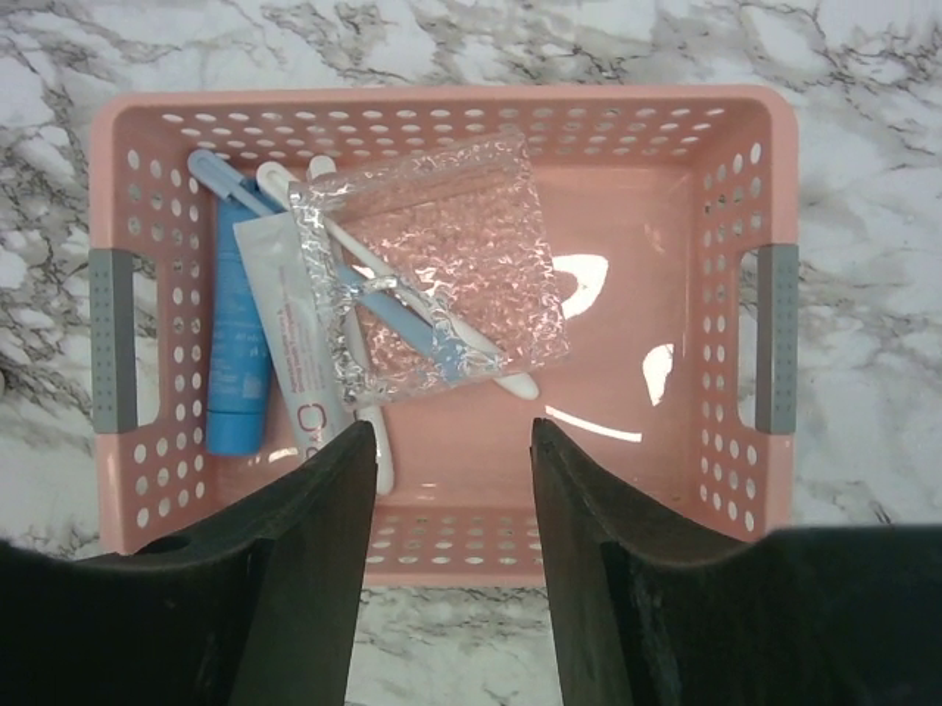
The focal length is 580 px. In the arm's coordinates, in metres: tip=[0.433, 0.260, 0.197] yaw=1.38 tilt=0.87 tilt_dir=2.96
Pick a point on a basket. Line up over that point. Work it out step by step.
Basket: at (666, 183)
Where the gripper would land: (470, 393)
Offset right in the picture: about 0.109 m
Offset up in the picture: about 0.113 m
Picture right, in the arm's axes = (cos(yaw), sin(yaw)) = (cos(1.38), sin(1.38)) = (0.190, 0.982)
Picture up, in the arm's axes = (-sin(yaw), cos(yaw)) = (-0.982, 0.190)
Move = offset right * picture right + offset up * picture up = 0.109 * (0.190, 0.982) + 0.113 * (-0.982, 0.190) = (-0.090, 0.129) m
Goal = tip + move = (0.433, 0.260) + (-0.090, 0.129) = (0.343, 0.389) m
Length of the move = sqrt((-0.090)^2 + 0.129^2) = 0.157 m
Lined up before moving (within 0.02 m)? 0.157 >= 0.02, so no
